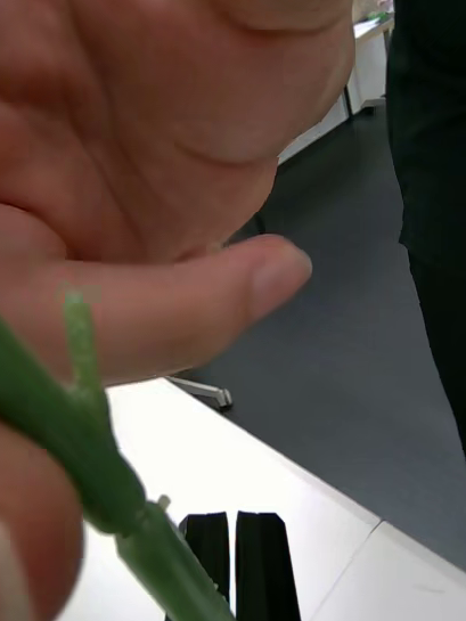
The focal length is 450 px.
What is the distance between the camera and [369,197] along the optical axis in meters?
2.36

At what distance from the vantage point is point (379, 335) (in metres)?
1.57

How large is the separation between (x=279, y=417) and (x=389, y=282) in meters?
0.73

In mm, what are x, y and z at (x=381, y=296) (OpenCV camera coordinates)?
(566, -53, 1723)

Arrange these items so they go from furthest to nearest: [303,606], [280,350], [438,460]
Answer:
[280,350]
[438,460]
[303,606]

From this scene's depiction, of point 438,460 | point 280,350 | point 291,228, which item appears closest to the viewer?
point 438,460

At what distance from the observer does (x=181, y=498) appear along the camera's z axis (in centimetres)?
46.6

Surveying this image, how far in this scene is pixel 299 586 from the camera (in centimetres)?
36.5

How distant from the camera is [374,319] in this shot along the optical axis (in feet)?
5.39

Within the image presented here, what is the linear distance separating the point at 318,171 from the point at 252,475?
8.669 ft

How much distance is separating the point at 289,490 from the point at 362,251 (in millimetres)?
1708

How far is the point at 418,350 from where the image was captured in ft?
4.81

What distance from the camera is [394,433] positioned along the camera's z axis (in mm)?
1270

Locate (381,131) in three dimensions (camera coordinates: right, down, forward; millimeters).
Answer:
(997, -1207, 3008)

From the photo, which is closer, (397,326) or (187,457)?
(187,457)

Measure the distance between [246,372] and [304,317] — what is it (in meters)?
0.33

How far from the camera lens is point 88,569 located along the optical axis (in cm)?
43.9

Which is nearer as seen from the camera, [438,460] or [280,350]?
[438,460]

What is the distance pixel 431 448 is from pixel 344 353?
17.59 inches

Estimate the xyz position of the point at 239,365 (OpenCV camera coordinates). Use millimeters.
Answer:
(25, 206, 1701)

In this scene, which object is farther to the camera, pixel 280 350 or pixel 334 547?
pixel 280 350

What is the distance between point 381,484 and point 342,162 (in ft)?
7.13

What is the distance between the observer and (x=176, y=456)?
0.51m
